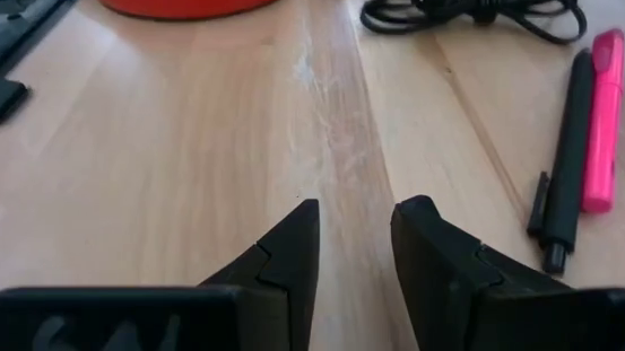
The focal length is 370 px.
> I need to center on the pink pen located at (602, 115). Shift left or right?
I'd say right.
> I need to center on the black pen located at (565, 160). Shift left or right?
I'd say right.
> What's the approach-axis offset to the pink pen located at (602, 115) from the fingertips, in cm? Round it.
Still 5 cm.
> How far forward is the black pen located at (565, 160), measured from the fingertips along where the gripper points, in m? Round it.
0.03 m in the pointing direction.
